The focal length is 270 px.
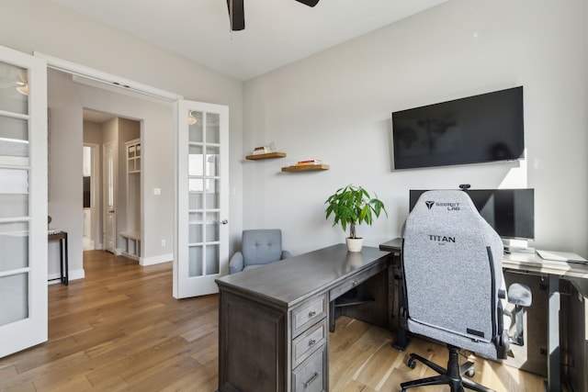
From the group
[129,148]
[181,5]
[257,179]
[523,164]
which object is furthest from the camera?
[129,148]

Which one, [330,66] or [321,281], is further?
[330,66]

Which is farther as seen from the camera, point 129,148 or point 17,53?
point 129,148

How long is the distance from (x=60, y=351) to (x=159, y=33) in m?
3.00

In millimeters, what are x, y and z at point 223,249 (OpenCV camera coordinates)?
(-900, 683, 3453)

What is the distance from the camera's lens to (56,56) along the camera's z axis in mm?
2293

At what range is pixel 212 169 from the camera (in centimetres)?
343

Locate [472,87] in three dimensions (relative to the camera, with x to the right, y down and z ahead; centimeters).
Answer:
(146, -89, 220)

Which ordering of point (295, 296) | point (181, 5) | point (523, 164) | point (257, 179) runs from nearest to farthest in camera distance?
point (295, 296), point (523, 164), point (181, 5), point (257, 179)

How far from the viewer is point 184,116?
3.19 meters

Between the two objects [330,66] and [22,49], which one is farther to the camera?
[330,66]

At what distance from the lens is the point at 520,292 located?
143cm

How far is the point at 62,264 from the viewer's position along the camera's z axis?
365cm

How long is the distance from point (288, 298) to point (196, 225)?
2.32 m

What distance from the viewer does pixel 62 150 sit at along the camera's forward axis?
379 cm

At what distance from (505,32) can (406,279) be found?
205 cm

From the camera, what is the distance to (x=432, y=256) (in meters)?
1.46

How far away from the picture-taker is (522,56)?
2.00 meters

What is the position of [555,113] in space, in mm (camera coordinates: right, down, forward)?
(1837, -581, 1895)

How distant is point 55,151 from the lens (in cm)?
373

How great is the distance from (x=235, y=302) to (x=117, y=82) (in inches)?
100

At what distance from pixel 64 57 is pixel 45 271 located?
71.9 inches

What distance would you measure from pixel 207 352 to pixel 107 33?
10.0 ft
